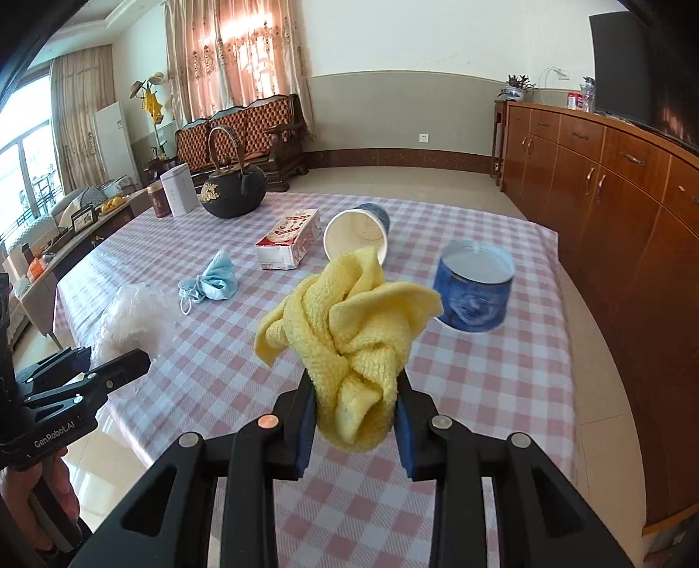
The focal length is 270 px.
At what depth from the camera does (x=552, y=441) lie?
0.132m

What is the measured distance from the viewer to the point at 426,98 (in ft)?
5.993

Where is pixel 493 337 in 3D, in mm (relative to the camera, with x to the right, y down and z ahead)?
(124, 32, 213)

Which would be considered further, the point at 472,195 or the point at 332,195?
the point at 472,195

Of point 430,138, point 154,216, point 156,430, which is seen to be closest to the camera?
point 156,430

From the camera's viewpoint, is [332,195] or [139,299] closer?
[139,299]

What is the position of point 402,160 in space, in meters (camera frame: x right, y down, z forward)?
(0.478, -1.355, 2.296)

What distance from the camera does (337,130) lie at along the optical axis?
2202 mm

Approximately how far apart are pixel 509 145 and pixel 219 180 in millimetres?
2001

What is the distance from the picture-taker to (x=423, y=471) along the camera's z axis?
0.209 feet

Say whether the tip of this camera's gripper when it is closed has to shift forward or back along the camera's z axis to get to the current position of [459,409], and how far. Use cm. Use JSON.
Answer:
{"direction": "forward", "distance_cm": 4.1}

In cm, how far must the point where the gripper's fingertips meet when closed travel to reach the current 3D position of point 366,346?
3.0

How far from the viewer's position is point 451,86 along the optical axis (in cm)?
168.5

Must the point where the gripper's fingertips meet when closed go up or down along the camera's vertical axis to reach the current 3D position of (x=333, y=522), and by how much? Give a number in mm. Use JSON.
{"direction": "down", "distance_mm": 95}

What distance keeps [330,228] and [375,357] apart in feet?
0.663

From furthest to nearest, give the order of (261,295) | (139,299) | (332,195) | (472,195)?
(472,195) → (332,195) → (261,295) → (139,299)

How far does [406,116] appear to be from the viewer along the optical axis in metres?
1.989

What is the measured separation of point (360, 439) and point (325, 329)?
0.048 m

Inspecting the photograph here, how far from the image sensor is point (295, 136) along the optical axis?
211.1 cm

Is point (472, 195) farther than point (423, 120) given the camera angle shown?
No

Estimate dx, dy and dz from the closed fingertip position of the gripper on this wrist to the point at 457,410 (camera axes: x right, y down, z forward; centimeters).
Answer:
(7.3, 4.1, 4.0)

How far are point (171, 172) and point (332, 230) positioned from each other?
1.774 ft

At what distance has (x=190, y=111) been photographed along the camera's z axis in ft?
6.864

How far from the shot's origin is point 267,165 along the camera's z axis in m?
1.842

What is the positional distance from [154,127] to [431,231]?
371.9cm

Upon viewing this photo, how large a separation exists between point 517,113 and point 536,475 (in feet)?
6.835

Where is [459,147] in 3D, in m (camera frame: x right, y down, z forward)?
(1.010, -1.452, 2.079)
